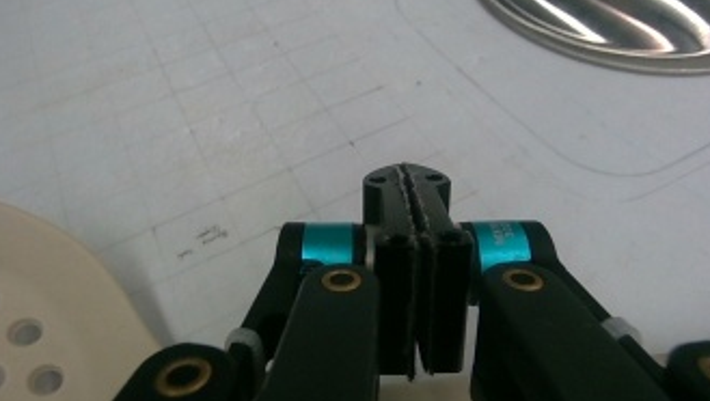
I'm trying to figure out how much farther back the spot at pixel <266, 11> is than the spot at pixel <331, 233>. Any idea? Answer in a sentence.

The spot at pixel <266, 11> is farther from the camera than the spot at pixel <331, 233> by 13.6 centimeters.

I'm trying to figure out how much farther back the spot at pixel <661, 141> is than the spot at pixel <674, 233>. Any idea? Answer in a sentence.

The spot at pixel <661, 141> is farther from the camera than the spot at pixel <674, 233> by 2.1 centimeters.

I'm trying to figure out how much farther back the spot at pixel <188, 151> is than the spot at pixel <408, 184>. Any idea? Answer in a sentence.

The spot at pixel <188, 151> is farther from the camera than the spot at pixel <408, 184> by 7.7 centimeters.

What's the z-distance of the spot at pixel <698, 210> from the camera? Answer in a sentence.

The distance from the camera to the spot at pixel <698, 210> is 14.3 centimeters.

